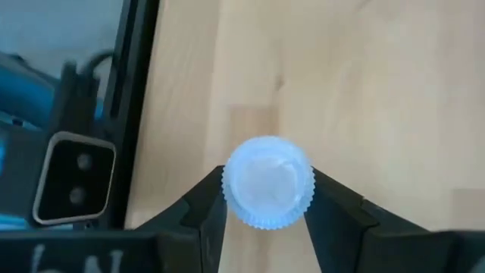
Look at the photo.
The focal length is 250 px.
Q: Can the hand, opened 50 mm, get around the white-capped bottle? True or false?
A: true
